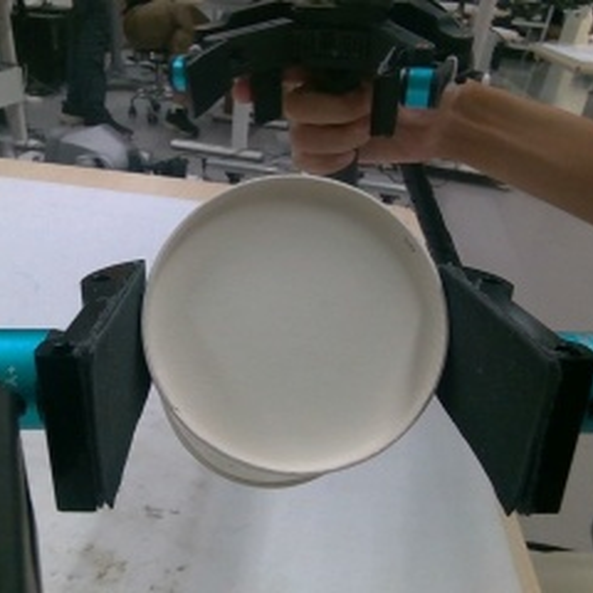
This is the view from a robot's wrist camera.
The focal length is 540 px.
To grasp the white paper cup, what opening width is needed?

2.0 in

